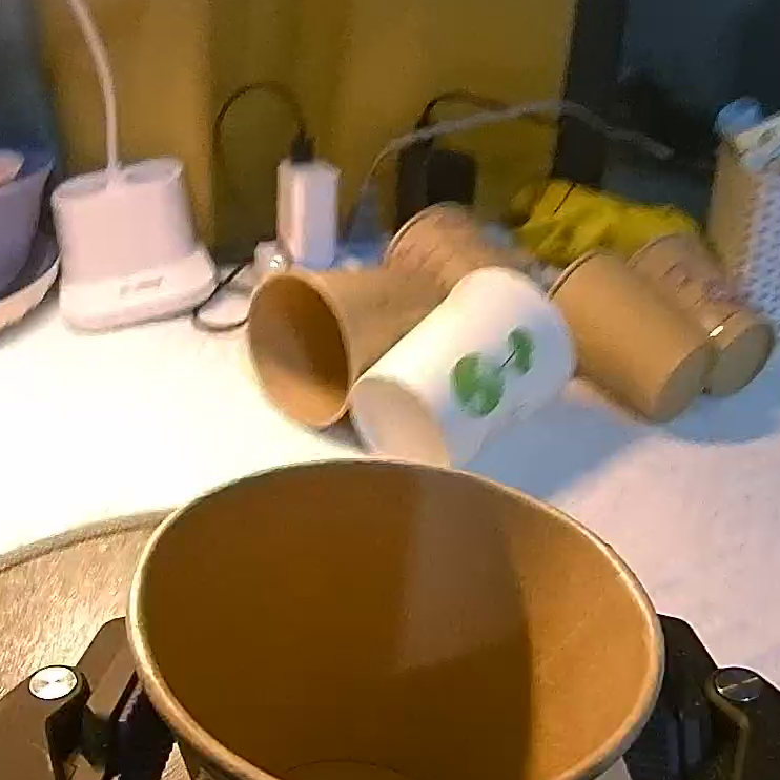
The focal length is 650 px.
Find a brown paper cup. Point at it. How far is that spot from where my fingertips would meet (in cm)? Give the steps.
Where the fingertips would meet: at (401, 563), depth ≈ 12.9 cm
Brown paper cup: at (342, 315), depth ≈ 26.7 cm
Forward = object depth - fingertip depth = 26.7 - 12.9 = 13.8 cm
Right of the fingertips ≈ -2.3 cm
Down from the fingertips ≈ -6.5 cm
Total distance = √(forward² + right² + down²) = √(13.8² + (-2.3)² + (-6.5)²) = 15.4 cm
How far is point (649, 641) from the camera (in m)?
0.080
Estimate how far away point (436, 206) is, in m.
0.368
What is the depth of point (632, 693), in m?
0.076
